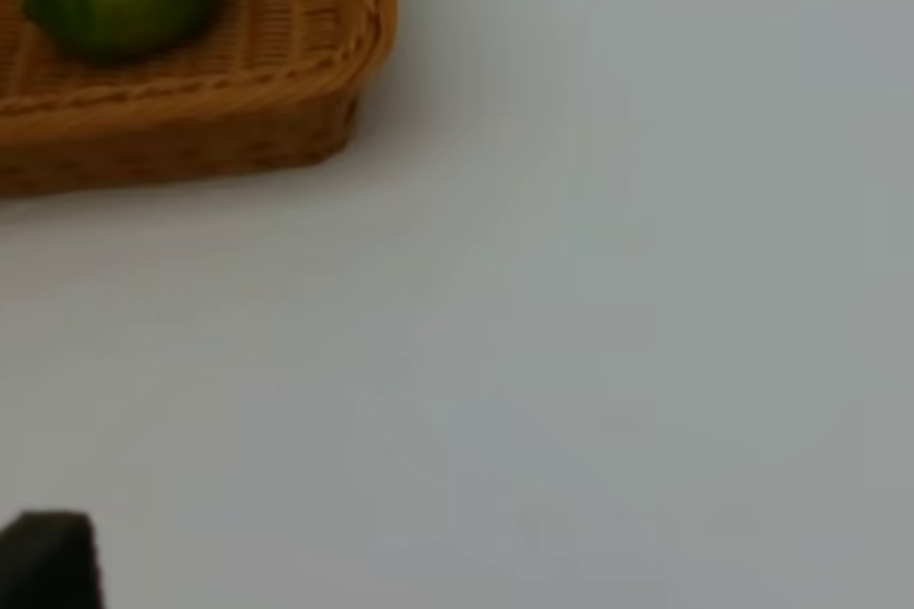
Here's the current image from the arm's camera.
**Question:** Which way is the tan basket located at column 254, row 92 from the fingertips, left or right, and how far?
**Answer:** Left 8.8 centimeters.

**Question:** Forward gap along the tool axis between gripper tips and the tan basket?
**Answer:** 36.7 centimeters.

